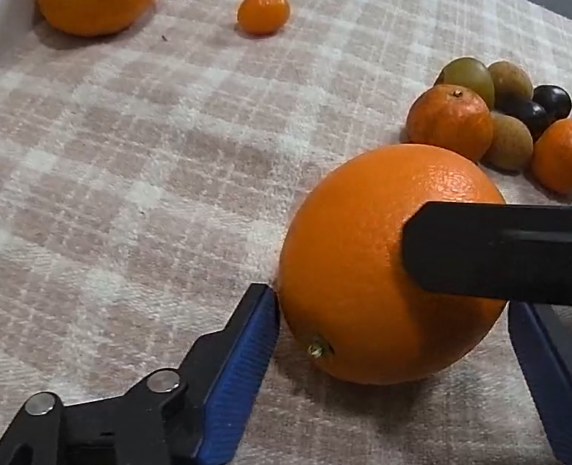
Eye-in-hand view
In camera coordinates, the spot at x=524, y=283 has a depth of 72 mm.
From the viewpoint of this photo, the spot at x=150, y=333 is 134 mm away.
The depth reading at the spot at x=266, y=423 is 123 mm.
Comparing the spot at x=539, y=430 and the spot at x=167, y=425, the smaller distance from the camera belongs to the spot at x=167, y=425.
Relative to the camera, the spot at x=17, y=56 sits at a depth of 195 mm.
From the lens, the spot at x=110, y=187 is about 160 mm away.
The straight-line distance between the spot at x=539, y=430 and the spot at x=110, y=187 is 174 mm.
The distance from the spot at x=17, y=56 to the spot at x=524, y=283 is 245 mm.
